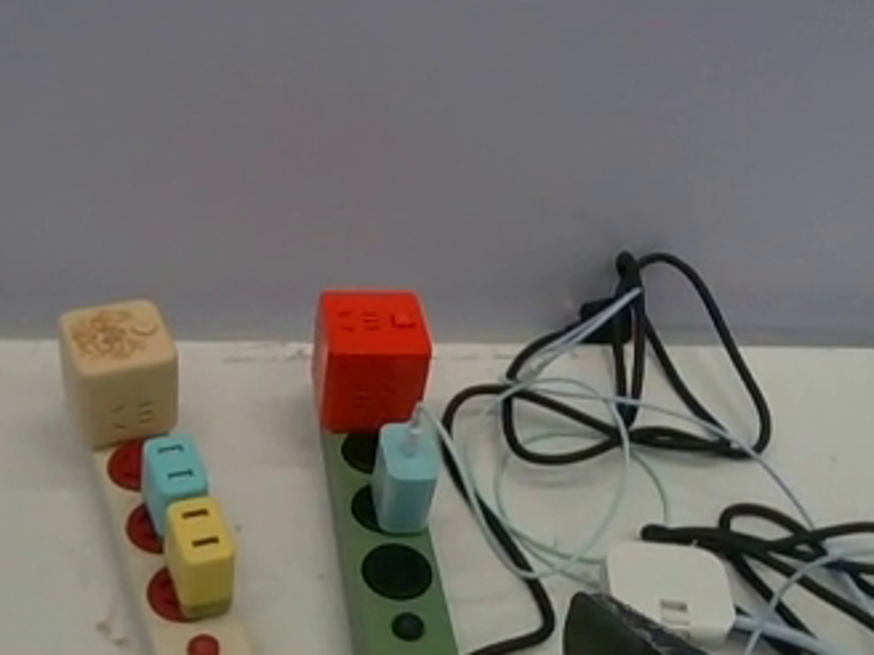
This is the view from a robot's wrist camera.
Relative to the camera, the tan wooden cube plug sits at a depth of 21.9 inches.
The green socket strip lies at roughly 21.0 inches from the camera.
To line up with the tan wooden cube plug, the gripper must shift left.
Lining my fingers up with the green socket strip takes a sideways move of 1.8 inches to the right.
